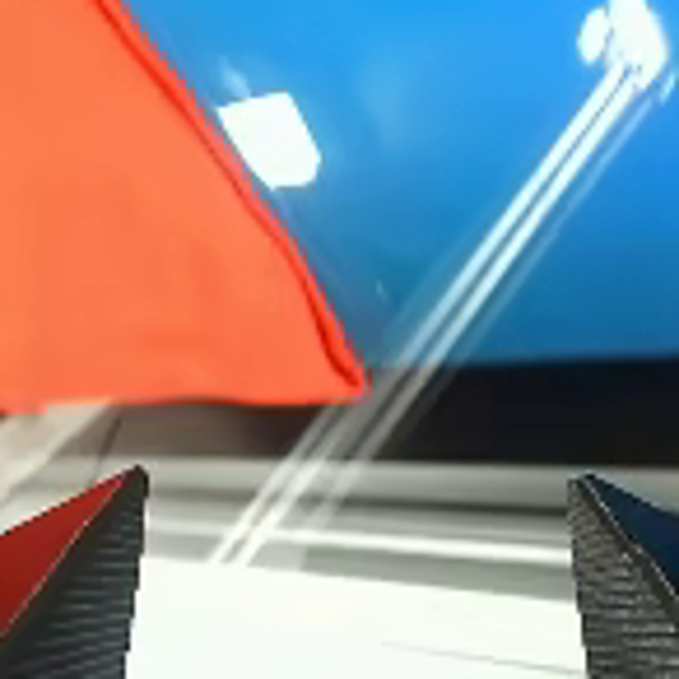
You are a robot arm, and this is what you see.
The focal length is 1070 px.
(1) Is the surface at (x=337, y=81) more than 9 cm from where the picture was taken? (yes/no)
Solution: yes
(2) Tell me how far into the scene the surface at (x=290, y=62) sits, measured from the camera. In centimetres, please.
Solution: The depth is 20.4 cm.
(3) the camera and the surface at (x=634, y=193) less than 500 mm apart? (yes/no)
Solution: yes
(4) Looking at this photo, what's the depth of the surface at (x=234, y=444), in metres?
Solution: About 0.286 m.
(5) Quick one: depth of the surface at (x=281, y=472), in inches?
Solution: Around 11.2 in.
